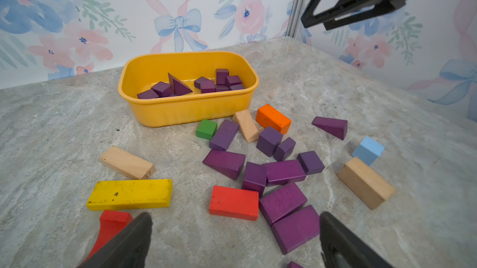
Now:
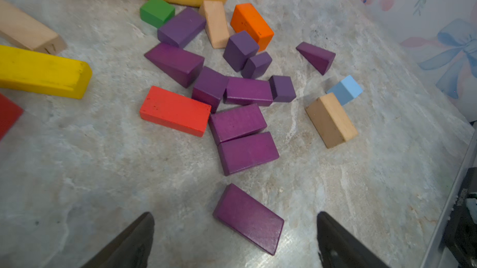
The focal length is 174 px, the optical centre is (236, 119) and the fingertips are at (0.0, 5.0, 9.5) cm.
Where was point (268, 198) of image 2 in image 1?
out of view
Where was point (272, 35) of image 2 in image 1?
[290, 122]
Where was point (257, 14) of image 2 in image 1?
[274, 110]
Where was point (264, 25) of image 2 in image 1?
[282, 117]
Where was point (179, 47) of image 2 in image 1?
[225, 150]
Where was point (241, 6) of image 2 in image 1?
[261, 108]
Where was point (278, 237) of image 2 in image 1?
out of view
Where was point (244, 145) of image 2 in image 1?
[293, 221]
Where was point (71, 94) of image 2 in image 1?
[164, 205]
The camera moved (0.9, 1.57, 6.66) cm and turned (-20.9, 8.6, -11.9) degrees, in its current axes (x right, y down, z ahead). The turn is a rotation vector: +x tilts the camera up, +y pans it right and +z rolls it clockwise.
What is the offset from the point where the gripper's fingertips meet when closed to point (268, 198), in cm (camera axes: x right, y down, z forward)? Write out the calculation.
In image 1: out of view, so can't triangulate
Depth ≈ 17.7 cm
Right of the camera ≈ 3.3 cm
Down from the camera ≈ 7.5 cm
Offset = (right, down, depth) − fingertips = (3.3, 7.5, 17.7) − (0.0, 5.0, 9.5) = (3.3, 2.5, 8.2) cm
Between the fingers? no
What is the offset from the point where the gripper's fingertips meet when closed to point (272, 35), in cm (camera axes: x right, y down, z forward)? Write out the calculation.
In image 1: (290, 122)
Lens distortion: small, but non-square pixels can throw off triangulation
Depth ≈ 24.0 cm
Right of the camera ≈ 5.0 cm
Down from the camera ≈ -10.9 cm
Offset = (right, down, depth) − fingertips = (5.0, -10.9, 24.0) − (0.0, 5.0, 9.5) = (5.0, -15.9, 14.5) cm
Between the fingers? no
